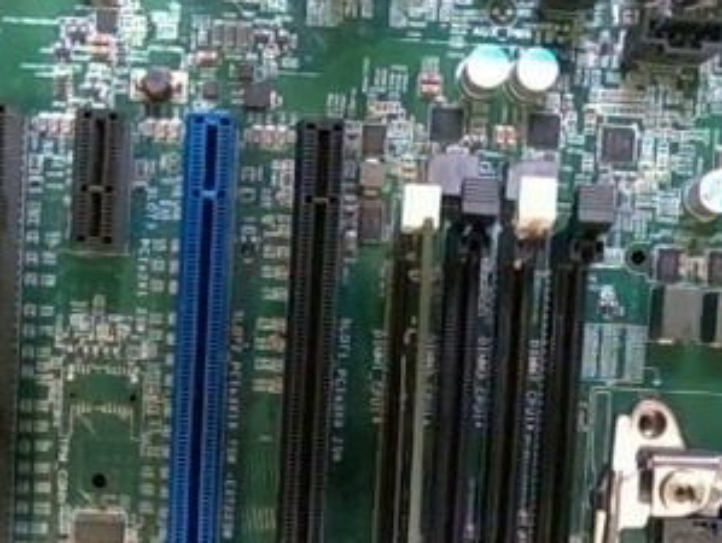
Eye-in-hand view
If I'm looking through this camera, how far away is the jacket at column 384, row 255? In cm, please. not visible
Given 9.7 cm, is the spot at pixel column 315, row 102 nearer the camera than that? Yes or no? no
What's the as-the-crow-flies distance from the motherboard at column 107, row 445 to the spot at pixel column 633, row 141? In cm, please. 11.7 cm
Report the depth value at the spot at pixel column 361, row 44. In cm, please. 18.8 cm
